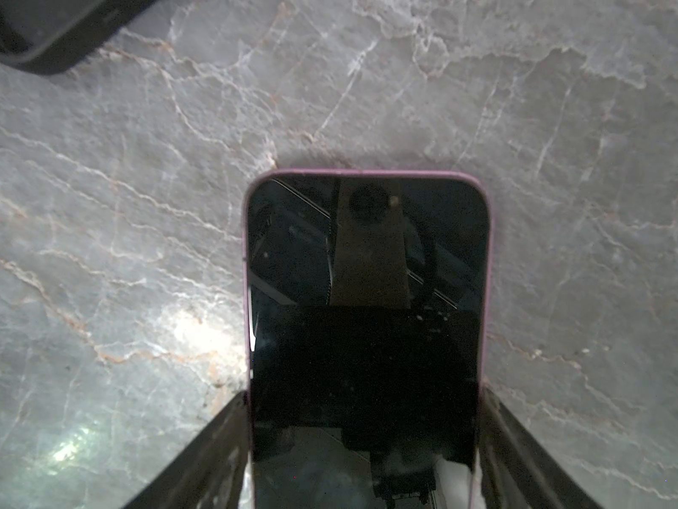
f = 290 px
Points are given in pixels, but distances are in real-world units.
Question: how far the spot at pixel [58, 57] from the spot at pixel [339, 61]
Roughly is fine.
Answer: 83 millimeters

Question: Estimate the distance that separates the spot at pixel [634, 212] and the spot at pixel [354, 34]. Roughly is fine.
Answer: 101 millimeters

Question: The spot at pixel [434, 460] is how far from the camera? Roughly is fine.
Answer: 92 millimeters

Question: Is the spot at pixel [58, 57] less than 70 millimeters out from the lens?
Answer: no

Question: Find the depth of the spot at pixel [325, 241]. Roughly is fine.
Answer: 86 millimeters

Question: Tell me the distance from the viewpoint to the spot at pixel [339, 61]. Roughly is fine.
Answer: 85 millimeters

